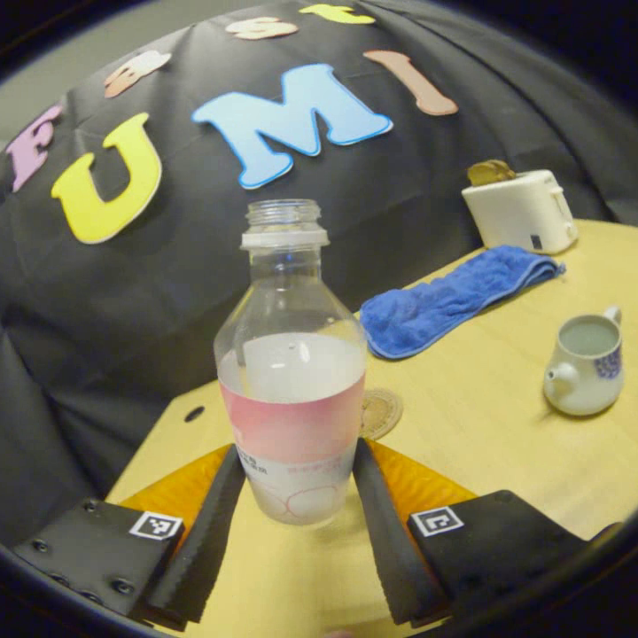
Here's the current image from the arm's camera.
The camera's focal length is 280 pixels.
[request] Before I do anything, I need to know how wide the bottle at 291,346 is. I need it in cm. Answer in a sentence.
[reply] Side to side, the width of the bottle at 291,346 is about 5.8 centimeters.
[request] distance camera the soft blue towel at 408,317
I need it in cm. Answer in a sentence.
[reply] The distance between the lens and the soft blue towel at 408,317 is 43.6 centimeters.
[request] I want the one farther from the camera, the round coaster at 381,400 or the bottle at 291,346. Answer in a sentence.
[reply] Between the round coaster at 381,400 and the bottle at 291,346, the more distant from the lens is the round coaster.
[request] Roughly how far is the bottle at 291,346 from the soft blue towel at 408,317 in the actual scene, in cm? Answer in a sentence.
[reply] The distance from the bottle at 291,346 to the soft blue towel at 408,317 is 39.3 centimeters.
